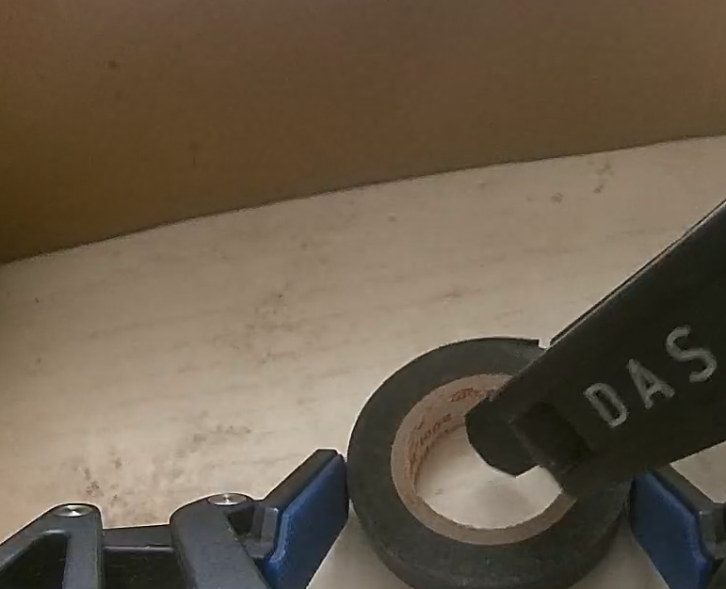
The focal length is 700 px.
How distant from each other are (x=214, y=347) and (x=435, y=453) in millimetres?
85

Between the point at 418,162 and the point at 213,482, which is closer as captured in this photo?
the point at 213,482

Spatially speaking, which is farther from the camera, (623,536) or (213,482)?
(213,482)

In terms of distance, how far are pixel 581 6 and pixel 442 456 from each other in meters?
0.147

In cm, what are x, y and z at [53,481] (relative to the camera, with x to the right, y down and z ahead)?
(-9.3, 5.3, 19.0)

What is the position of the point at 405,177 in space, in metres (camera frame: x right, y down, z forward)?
(0.015, -0.042, 0.253)

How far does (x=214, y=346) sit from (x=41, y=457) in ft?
0.214

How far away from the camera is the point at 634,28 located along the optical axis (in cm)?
21.1

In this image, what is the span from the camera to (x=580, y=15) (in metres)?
0.208

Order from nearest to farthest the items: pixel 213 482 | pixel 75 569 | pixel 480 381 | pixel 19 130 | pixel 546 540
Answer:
pixel 75 569 < pixel 546 540 < pixel 480 381 < pixel 213 482 < pixel 19 130

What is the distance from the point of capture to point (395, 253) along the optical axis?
0.229 metres

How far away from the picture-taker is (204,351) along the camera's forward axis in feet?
0.701

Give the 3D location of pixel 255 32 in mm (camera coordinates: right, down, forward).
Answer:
(-35, -80, 208)

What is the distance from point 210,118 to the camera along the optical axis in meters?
0.228

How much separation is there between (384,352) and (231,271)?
65 millimetres

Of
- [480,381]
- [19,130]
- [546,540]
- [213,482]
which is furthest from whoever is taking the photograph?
[19,130]

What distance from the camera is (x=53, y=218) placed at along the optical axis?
0.251 metres

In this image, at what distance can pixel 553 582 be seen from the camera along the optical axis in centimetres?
12.7

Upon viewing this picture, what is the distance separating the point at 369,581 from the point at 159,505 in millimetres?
62

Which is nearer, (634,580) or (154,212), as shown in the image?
(634,580)

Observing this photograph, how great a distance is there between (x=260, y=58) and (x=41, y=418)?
13.2 centimetres

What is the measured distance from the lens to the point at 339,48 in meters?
0.214

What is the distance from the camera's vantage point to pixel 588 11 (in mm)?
207
